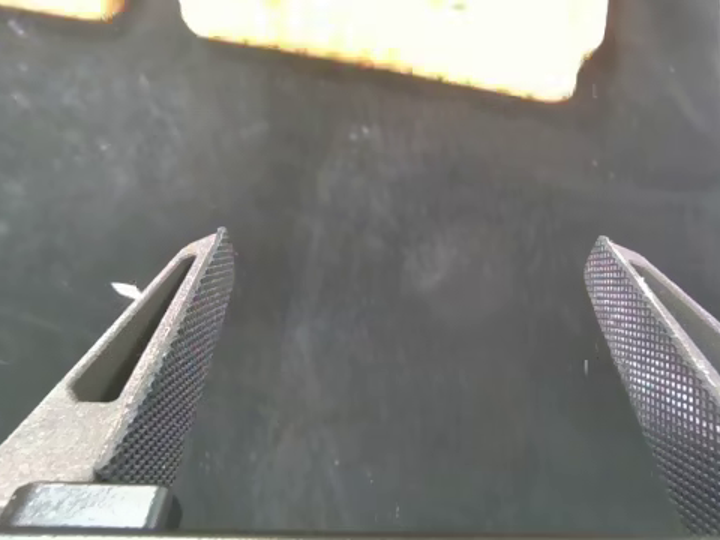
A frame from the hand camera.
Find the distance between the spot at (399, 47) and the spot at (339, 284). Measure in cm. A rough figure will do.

23

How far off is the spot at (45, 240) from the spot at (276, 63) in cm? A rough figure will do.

26

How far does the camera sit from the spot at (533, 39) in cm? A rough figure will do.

41

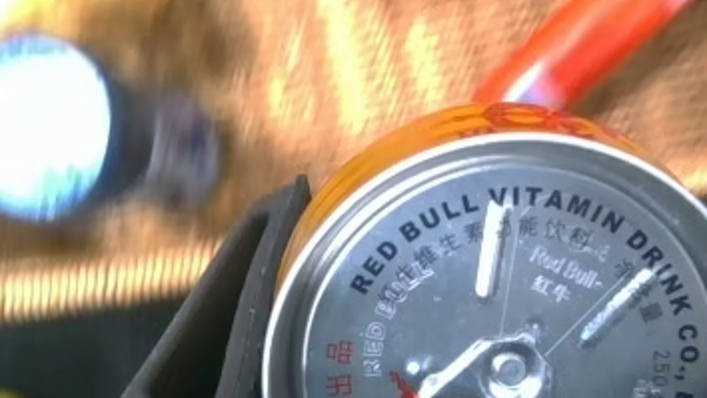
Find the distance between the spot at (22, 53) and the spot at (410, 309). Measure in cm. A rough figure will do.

15

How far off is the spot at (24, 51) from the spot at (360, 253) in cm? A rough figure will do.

14

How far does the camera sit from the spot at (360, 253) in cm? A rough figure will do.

9

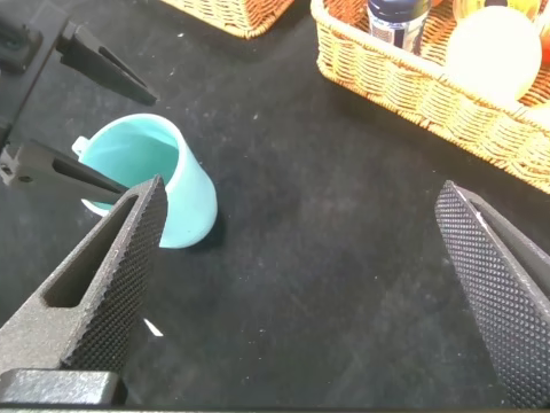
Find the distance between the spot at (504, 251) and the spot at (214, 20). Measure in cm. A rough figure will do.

40

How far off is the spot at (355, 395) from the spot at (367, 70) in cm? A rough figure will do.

25

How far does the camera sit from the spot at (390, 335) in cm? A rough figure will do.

26

